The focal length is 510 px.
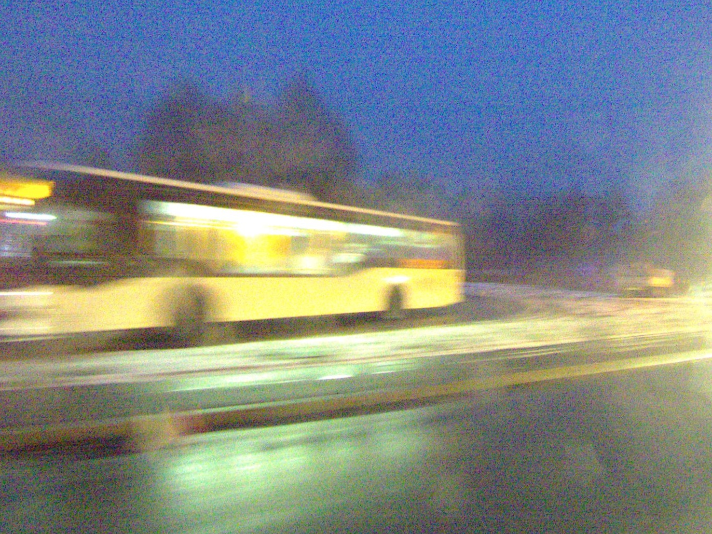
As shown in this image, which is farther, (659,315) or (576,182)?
(576,182)

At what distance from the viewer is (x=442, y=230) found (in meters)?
16.0

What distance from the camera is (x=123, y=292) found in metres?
9.42

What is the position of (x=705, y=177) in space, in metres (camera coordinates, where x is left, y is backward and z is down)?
(-22.48, -30.66, -5.57)

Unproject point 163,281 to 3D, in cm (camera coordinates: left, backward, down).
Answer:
(353, -995, 25)

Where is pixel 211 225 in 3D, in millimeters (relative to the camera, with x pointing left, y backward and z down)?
(2908, -10797, -810)

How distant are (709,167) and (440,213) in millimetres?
24946

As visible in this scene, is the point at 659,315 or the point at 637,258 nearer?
the point at 659,315

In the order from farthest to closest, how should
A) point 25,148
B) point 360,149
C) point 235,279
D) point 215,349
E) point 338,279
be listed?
point 360,149 → point 338,279 → point 235,279 → point 25,148 → point 215,349

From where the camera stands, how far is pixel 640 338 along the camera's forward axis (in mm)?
8580

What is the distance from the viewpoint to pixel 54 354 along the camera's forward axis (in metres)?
7.30

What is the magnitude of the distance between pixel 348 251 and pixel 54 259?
20.7 ft

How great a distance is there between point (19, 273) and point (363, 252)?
7.47 m

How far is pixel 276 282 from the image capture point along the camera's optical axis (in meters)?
11.7

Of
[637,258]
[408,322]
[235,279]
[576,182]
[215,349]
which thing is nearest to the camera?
[215,349]

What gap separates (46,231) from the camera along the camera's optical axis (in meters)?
8.72

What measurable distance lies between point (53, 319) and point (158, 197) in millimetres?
2648

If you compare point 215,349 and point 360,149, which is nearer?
point 215,349

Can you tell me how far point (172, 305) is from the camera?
1013 centimetres

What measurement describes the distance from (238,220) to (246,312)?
188 cm

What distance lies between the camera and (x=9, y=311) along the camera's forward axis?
344 inches

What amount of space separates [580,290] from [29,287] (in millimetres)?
22052

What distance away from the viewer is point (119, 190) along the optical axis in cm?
950
